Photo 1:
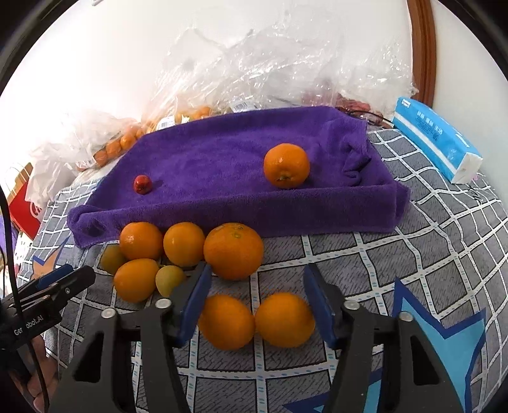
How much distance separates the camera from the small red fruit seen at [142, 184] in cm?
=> 20.5 cm
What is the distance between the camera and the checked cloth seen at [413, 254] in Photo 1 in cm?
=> 11.5 cm
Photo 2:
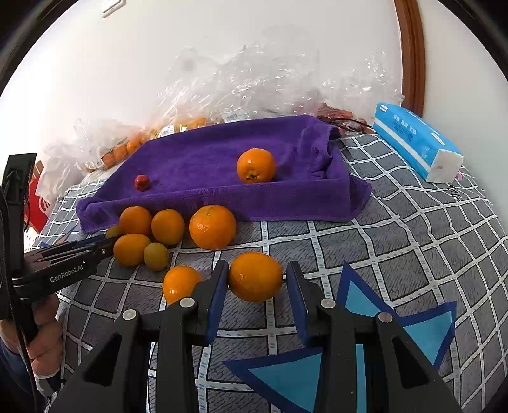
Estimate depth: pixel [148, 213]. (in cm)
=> 18.0 cm
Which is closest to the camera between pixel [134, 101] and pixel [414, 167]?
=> pixel [414, 167]
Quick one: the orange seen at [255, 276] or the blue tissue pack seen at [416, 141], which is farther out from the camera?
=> the blue tissue pack
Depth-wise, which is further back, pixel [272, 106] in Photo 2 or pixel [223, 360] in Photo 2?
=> pixel [272, 106] in Photo 2
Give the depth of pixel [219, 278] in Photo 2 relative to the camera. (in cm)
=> 9.8 cm
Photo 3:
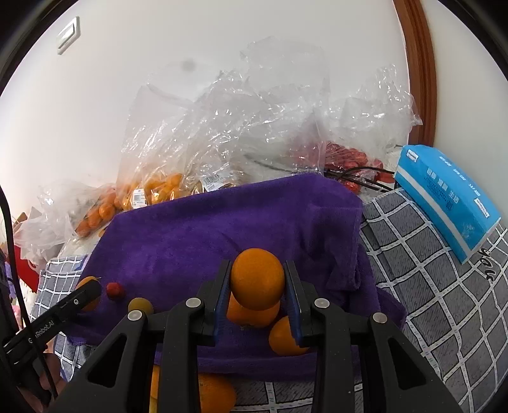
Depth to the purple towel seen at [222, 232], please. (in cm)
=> 23.5 cm
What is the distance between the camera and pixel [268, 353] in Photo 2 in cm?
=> 9.9 cm
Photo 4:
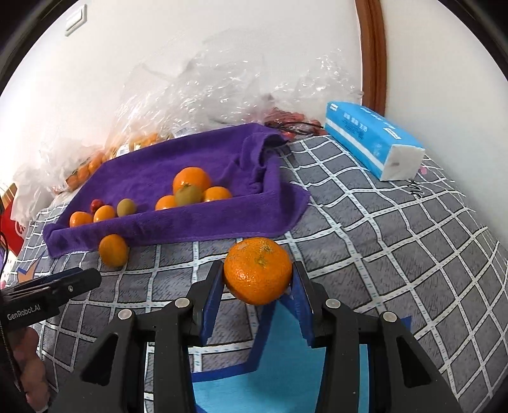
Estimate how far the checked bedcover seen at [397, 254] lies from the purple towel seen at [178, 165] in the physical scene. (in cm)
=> 31.4 cm
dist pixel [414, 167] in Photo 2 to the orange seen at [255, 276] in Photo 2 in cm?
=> 26.3 cm
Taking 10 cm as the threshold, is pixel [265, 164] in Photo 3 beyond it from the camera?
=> yes
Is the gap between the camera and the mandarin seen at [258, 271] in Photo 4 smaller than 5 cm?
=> no
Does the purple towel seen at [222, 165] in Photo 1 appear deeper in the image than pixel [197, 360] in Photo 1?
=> yes
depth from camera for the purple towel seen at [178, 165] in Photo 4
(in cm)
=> 29.0 cm
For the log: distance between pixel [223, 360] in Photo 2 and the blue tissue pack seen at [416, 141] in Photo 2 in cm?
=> 31.8 cm
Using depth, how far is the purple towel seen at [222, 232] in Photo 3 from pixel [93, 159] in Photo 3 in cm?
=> 41.6 cm
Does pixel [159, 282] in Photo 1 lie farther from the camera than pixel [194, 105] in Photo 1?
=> no
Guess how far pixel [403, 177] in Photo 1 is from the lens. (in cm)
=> 18.4 cm
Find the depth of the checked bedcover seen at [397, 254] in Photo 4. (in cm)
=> 13.4 cm
